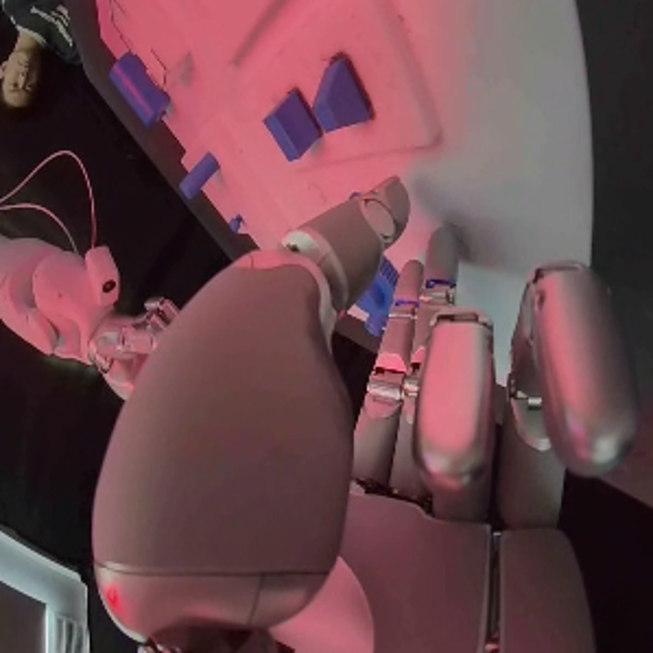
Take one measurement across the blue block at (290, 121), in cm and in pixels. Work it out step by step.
Physical size ≈ 2.2 cm
Edges: (280, 103), (308, 150)
Apparent size = sqrt((308 - 280)^2 + (150 - 103)^2) = 55 px
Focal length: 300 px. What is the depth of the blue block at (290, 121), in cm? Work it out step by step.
Distance from the camera = focal length * physical size / apparent size = 300 * 2.2 / 55 = 12.0 cm
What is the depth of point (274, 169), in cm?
20.9
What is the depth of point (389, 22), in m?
0.077
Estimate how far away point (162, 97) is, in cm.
22.8
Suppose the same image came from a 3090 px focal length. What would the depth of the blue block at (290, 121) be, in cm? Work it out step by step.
Distance from the camera = focal length * physical size / apparent size = 3090 * 2.2 / 55 = 123.6 cm
